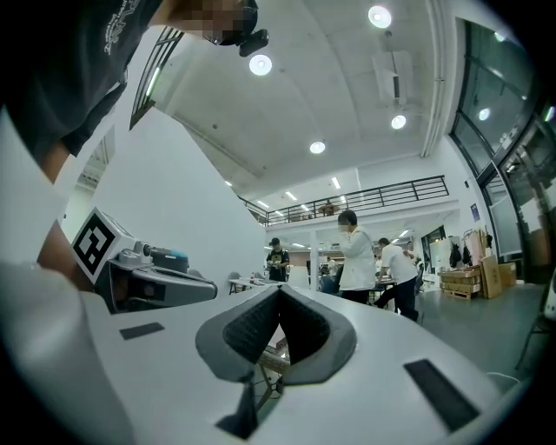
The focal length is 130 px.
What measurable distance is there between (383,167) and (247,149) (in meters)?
5.90

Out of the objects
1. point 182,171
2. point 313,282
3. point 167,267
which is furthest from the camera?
point 313,282

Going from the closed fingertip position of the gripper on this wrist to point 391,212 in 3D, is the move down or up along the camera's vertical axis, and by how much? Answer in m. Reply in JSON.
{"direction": "up", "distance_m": 0.324}

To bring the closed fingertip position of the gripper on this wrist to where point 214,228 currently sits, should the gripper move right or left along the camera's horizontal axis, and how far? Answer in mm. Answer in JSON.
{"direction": "left", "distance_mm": 1375}

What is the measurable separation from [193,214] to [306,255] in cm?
802.2

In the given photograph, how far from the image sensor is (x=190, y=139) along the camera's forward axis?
219.1 centimetres

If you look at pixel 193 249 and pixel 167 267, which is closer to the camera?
pixel 167 267

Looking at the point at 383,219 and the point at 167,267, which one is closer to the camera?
the point at 167,267

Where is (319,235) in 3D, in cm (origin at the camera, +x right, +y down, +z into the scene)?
(163.4, 59.1, 538.4)

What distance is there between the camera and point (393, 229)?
436.0 cm

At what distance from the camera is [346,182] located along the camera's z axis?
6.73m

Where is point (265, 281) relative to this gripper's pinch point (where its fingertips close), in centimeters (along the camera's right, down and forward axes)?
(-24.0, 93.1, 192.3)

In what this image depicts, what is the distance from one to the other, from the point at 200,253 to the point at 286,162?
18.779 feet

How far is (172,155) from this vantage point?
1839 millimetres

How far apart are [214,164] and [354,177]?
7617 mm

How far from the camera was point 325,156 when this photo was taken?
17.248 ft

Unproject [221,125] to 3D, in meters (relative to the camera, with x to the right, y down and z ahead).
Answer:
(-2.378, -3.886, 4.384)

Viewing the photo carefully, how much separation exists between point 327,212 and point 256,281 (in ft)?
13.99

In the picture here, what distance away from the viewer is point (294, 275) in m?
0.80

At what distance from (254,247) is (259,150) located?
177.06 inches

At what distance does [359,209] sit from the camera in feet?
14.38

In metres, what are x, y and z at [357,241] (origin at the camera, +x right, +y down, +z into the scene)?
(0.800, 0.209, 1.243)

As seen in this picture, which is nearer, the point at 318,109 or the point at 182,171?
the point at 182,171

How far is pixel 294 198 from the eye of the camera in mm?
8562

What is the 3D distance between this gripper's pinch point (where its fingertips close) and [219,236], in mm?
2860

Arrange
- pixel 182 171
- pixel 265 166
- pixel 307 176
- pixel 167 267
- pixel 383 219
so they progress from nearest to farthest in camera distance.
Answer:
1. pixel 167 267
2. pixel 182 171
3. pixel 383 219
4. pixel 307 176
5. pixel 265 166

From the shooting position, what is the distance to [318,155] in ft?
17.73
